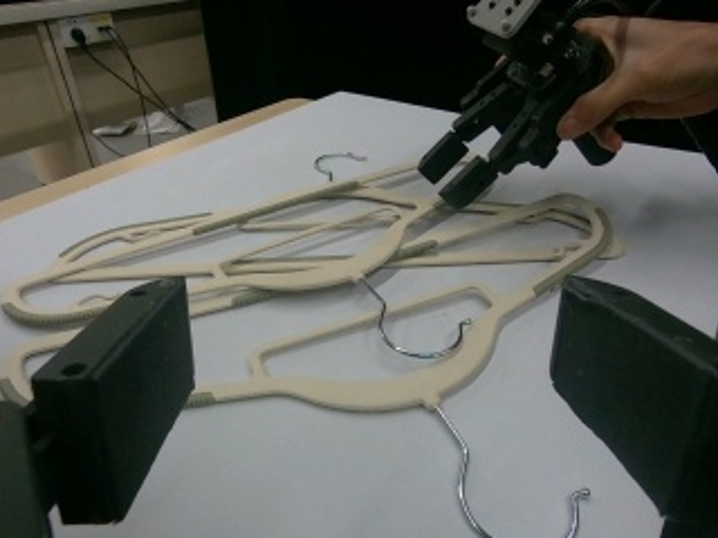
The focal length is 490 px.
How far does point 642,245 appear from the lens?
36.8cm

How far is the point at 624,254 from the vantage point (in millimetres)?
357

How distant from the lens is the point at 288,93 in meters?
1.450

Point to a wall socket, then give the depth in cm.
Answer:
[88, 30], 141.3 cm

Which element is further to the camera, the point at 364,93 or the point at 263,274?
the point at 364,93

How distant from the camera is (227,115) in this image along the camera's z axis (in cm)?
147.7

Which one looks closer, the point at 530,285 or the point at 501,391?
the point at 501,391

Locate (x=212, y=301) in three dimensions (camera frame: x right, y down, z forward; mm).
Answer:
(-96, 21, 311)

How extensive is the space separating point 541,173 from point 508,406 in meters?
0.294

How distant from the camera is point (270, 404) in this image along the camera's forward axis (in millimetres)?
244

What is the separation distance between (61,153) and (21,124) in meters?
0.230

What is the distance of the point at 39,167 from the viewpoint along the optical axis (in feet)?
6.160

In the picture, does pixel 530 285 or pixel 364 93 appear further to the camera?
pixel 364 93

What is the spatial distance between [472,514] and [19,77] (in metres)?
1.670

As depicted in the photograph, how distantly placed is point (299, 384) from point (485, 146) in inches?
14.25

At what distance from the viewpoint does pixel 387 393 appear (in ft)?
0.814

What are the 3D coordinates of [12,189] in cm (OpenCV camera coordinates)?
(-137.4, -31.7, 183.7)

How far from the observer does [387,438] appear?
0.753ft
